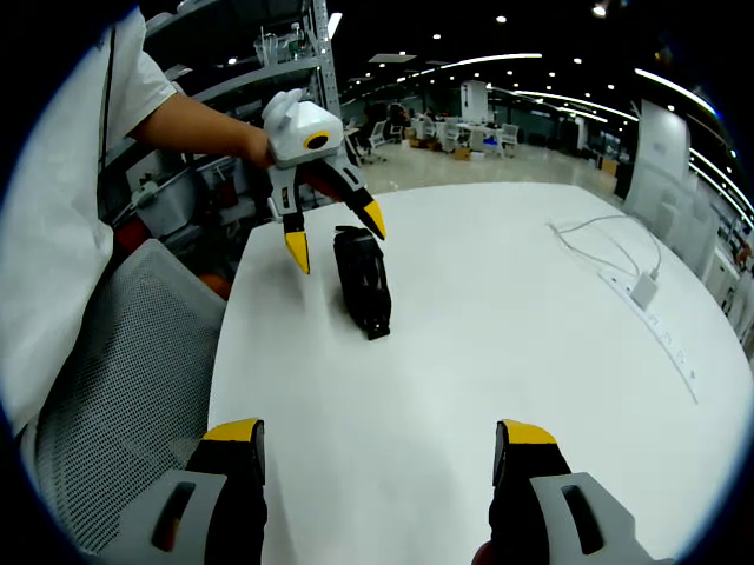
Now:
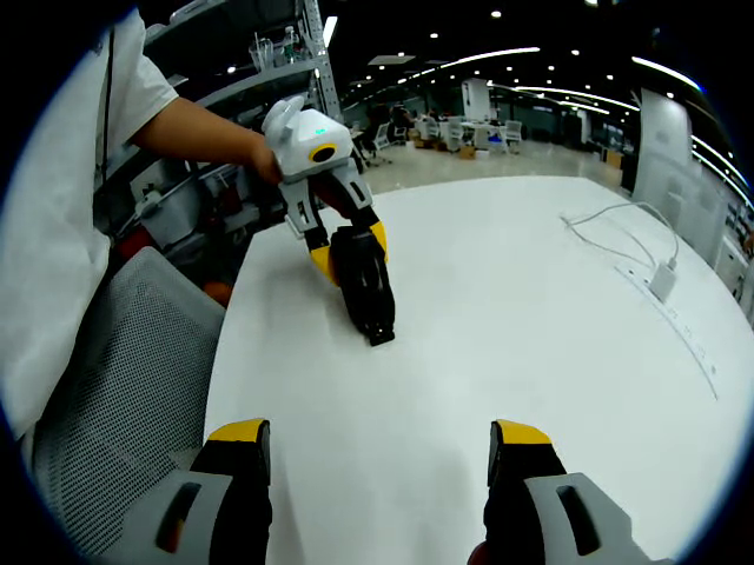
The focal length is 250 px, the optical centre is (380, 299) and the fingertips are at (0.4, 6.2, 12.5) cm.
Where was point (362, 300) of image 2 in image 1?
[361, 297]
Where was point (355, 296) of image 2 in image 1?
[354, 293]
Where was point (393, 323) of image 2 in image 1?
[389, 319]
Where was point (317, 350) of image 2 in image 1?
[314, 346]
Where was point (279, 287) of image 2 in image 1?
[278, 283]
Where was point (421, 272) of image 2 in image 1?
[416, 273]
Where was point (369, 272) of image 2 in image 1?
[370, 274]
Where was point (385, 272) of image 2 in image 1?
[384, 273]
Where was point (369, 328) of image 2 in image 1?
[367, 324]
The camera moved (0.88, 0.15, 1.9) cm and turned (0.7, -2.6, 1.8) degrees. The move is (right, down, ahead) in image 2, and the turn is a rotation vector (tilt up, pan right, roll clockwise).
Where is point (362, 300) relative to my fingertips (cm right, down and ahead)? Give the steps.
Match in image 1: (361, 297)
Lens distortion: small
With the camera's turn undone = (361, 297) rotated by (-0.7, 2.6, -1.8) degrees = (372, 300)
Disparity in x = 372 − 362 = 10 px
Pixels from centre = 372 − 380 = -8 px
Depth = (focal length × move right − pixels from centre × move ahead) / disparity = (250 × 0.88 − (-8) × 1.9) / 10 = (220 − (-15.2)) / 10 = 235.2 / 10 = 23.5 cm
Right of the camera = (x − centre x) × depth / focal length = (362 − 380) × 23.5 / 250 = -1.7 cm
Down from the camera = (y − centre y) × depth / focal length = (300 − 299) × 23.5 / 250 = 0.1 cm
Offset = (right, down, depth) − fingertips = (-1.7, 0.1, 23.5) − (0.4, 6.2, 12.5) = (-2.1, -6.1, 11.0) cm
Between the fingers? no
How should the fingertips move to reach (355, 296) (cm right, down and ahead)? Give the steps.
Match in image 1: (354, 293)
Lens distortion: too large to triangulate
Estimated depth ≈ 22.8 cm
Right of the camera = (x − centre x) × depth / focal length = (355 − 380) × 22.8 / 250 = -2.3 cm
Down from the camera = (y − centre y) × depth / focal length = (296 − 299) × 22.8 / 250 = -0.3 cm
Offset = (right, down, depth) − fingertips = (-2.3, -0.3, 22.8) − (0.4, 6.2, 12.5) = (-2.7, -6.5, 10.3) cm
Between the fingers? no
